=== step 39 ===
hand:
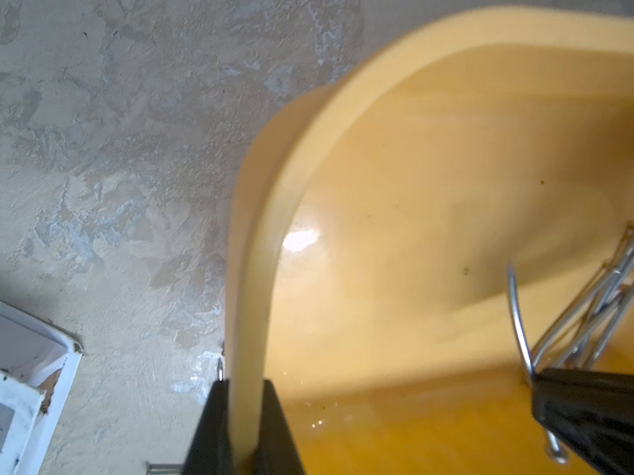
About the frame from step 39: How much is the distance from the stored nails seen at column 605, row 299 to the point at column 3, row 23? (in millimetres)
353
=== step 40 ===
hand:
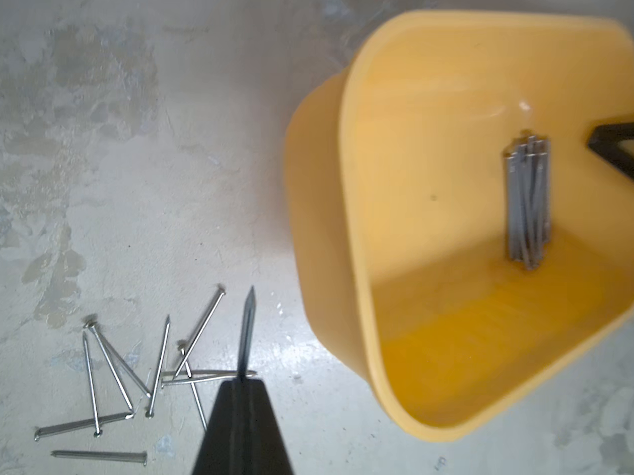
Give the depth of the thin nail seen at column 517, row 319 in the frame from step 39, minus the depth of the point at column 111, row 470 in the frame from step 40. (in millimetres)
-52
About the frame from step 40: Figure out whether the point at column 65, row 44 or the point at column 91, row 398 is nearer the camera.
point at column 65, row 44
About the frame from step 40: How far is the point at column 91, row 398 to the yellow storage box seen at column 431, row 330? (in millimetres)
247
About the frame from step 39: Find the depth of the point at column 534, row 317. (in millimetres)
209
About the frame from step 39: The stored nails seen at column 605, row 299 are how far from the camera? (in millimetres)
219
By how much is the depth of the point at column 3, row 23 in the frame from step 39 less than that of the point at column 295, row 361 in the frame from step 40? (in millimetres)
132
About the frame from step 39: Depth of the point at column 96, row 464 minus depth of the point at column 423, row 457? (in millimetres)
29
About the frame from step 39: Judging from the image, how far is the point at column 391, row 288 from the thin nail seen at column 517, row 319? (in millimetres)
78
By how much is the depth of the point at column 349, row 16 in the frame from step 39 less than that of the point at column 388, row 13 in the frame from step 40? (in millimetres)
78
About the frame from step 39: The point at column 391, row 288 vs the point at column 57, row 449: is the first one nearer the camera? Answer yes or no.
yes
